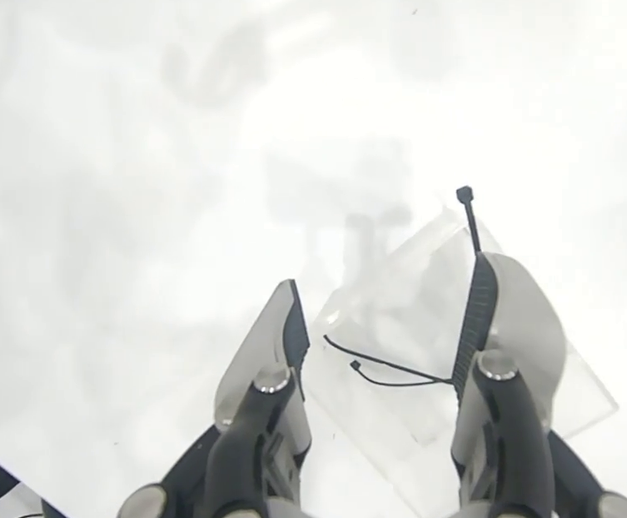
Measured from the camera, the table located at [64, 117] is 0.199m away.
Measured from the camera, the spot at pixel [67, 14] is 0.191m away.
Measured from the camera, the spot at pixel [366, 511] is 0.194m away.
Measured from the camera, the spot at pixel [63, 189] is 0.205m away.
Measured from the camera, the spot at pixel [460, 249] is 0.161m away.
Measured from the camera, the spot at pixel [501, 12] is 0.144m away.
